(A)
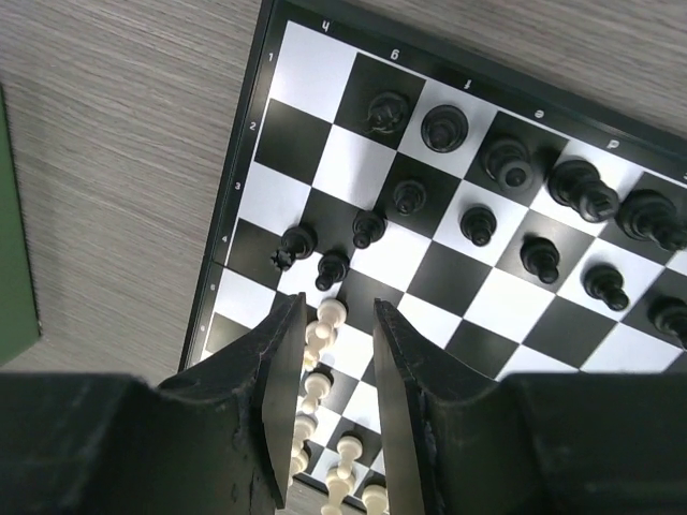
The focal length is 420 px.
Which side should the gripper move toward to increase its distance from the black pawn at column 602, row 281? Left
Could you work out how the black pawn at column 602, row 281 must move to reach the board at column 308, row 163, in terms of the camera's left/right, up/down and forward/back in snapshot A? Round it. 13 cm to the left, 5 cm up, 2 cm forward
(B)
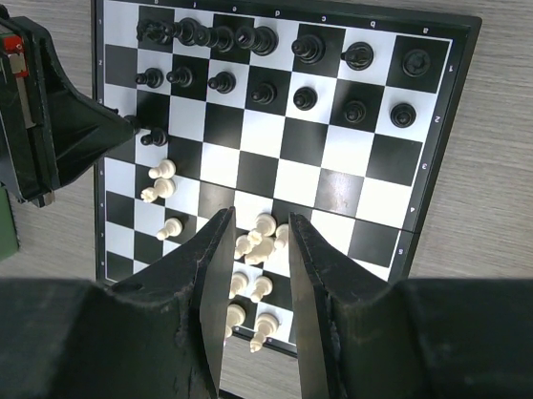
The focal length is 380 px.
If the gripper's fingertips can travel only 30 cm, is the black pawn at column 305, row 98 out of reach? No
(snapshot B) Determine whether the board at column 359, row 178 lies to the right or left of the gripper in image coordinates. Right
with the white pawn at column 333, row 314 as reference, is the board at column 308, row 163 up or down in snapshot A Up
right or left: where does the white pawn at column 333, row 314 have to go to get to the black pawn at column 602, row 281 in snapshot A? Right
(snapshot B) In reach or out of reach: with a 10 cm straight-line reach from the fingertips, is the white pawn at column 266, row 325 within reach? No
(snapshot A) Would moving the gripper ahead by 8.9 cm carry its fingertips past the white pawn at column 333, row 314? Yes
